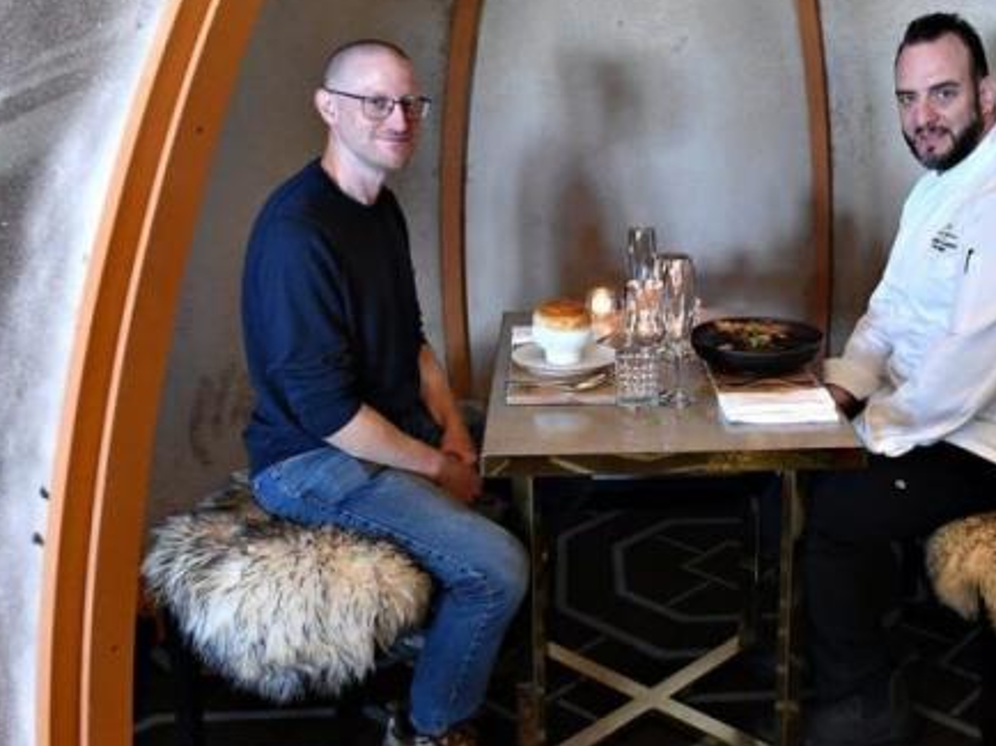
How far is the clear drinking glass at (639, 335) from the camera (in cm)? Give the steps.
Edges: (643, 280), (636, 406)
Actual size ≈ 26.2 cm
Size in pixels = sqrt((643 - 636)^2 + (406 - 280)^2) = 126 px
Focal length ≈ 1330 px
Depth = focal length * actual size / size in pixels = 1330 * 26.2 / 126 = 276.6 cm
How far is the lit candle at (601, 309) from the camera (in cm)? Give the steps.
Edges: (598, 286), (609, 338)
Actual size ≈ 13.4 cm
Size in pixels = sqrt((609 - 598)^2 + (338 - 286)^2) = 53 px
Depth = focal length * actual size / size in pixels = 1330 * 13.4 / 53 = 336.3 cm
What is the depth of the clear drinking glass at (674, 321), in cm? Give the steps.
Edges: (675, 253), (681, 408)
Actual size ≈ 34.4 cm
Size in pixels = sqrt((681 - 675)^2 + (408 - 253)^2) = 155 px
Depth = focal length * actual size / size in pixels = 1330 * 34.4 / 155 = 295.2 cm
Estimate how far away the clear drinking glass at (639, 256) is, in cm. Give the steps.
Edges: (641, 225), (641, 280)
Actual size ≈ 12.1 cm
Size in pixels = 280 - 225 = 55 px
Depth = focal length * actual size / size in pixels = 1330 * 12.1 / 55 = 292.6 cm
